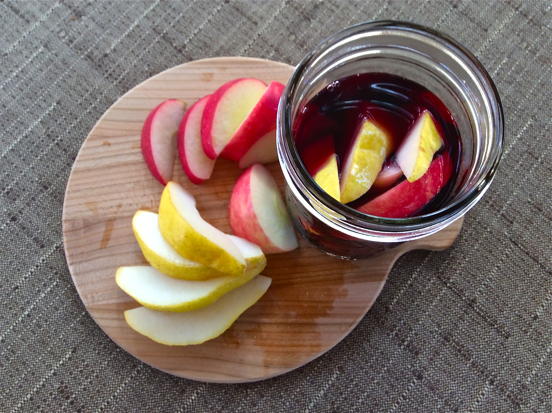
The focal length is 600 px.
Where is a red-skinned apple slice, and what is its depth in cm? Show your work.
Pixel: (410, 192)
Endpoints: (364, 213), (451, 167)
Span in pixels = √((451 - 364)² + (213 - 167)²) = 98 px
Real span ≈ 4.1 cm
Distance = focal length · real span / span in pixels = 600 · 4.1 / 98 = 25.1 cm
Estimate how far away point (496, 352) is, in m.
0.327
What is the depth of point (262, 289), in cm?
30.1
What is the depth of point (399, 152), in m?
0.252
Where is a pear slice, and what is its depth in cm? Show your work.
Pixel: (199, 317)
Endpoints: (138, 332), (267, 288)
Span in pixels = √((267 - 138)² + (332 - 288)²) = 136 px
Real span ≈ 6.8 cm
Distance = focal length · real span / span in pixels = 600 · 6.8 / 136 = 30.0 cm
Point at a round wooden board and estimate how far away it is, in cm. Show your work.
Pixel: (295, 276)
Endpoints: (85, 143), (333, 345)
Span in pixels = √((333 - 85)² + (345 - 143)²) = 320 px
Real span ≈ 16.7 cm
Distance = focal length · real span / span in pixels = 600 · 16.7 / 320 = 31.3 cm
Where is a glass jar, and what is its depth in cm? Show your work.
Pixel: (412, 66)
Endpoints: (314, 245), (452, 39)
Span in pixels = √((452 - 314)² + (245 - 39)²) = 248 px
Real span ≈ 10.5 cm
Distance = focal length · real span / span in pixels = 600 · 10.5 / 248 = 25.4 cm
